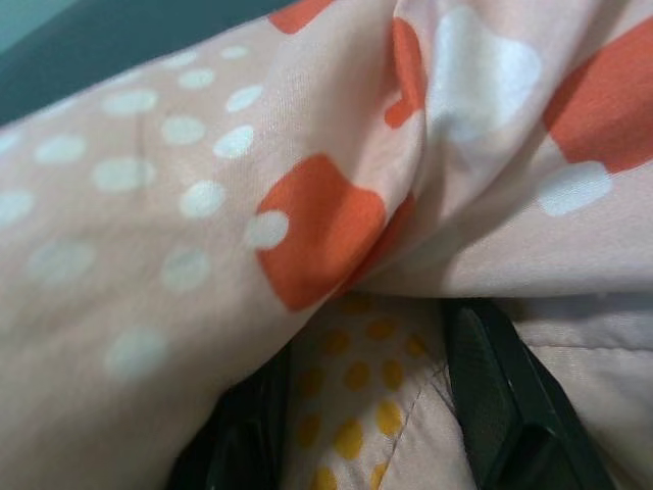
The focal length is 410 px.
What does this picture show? A close-up of pale pink fabric with white dots, orange-red shapes and yellow spots, with two black gripper fingers at the bottom of the view.
Find the real distance, not the image one, between the point at (416, 206) and the patterned cloth seen at (328, 214). Tell me briefly. Around 2.0 cm, point to point.
please estimate depth for the point at (140, 92)
Tell me briefly. Depth: 8.4 cm.
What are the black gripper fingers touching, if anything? Pale pink patterned fabric
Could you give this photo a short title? Patterned fabric up close
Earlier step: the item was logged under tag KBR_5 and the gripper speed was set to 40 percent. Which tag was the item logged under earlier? The item was logged under tag KBR_5.
